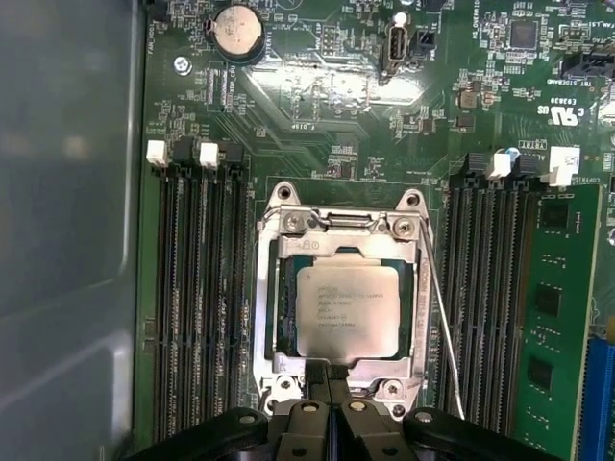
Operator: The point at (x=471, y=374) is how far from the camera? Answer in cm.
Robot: 16.7 centimeters.
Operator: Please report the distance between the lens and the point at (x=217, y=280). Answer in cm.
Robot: 16.5 centimeters.
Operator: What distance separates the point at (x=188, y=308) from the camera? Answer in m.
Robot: 0.165 meters.
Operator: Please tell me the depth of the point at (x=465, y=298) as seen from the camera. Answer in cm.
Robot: 16.5 centimeters.
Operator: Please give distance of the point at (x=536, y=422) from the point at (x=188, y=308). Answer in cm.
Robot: 15.1 centimeters.
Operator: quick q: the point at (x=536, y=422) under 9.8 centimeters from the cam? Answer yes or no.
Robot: No.
